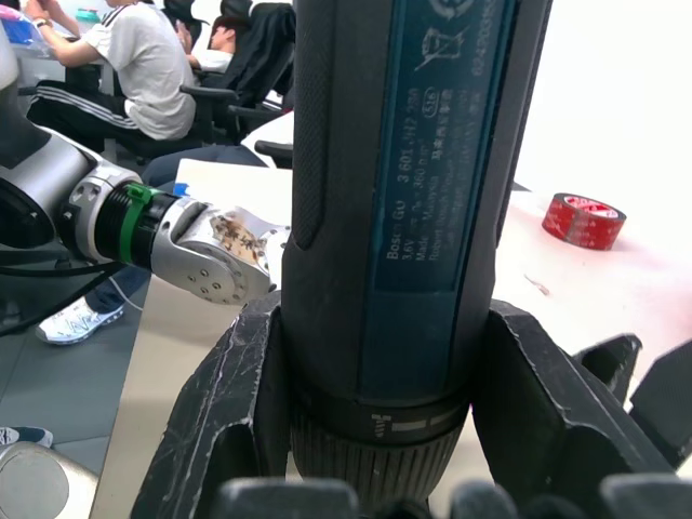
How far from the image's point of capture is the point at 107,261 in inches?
11.36

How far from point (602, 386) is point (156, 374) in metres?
0.275

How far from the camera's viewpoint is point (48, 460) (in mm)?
359

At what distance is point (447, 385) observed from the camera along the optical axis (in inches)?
2.86

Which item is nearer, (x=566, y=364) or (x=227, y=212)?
(x=566, y=364)

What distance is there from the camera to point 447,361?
0.070 meters

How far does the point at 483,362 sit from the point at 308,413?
1.32 inches

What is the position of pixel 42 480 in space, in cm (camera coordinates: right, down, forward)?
(-25.3, 18.4, 34.4)

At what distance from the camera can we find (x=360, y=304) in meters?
0.065

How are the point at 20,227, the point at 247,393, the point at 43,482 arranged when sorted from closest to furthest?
the point at 247,393 → the point at 20,227 → the point at 43,482

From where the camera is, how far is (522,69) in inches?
2.29

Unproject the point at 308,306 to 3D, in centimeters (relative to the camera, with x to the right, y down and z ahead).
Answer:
(-0.7, 0.8, 6.9)

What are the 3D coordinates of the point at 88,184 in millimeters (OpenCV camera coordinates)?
(-165, -45, 265)

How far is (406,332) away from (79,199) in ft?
0.880

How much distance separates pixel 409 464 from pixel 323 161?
56 millimetres

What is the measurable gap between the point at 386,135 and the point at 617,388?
135mm

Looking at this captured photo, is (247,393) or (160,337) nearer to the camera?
(247,393)

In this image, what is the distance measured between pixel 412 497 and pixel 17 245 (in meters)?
0.299

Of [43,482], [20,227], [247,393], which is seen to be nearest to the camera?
[247,393]

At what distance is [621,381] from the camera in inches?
5.60

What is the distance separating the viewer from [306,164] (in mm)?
63

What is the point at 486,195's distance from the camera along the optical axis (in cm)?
6.1

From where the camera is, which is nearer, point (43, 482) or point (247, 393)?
point (247, 393)
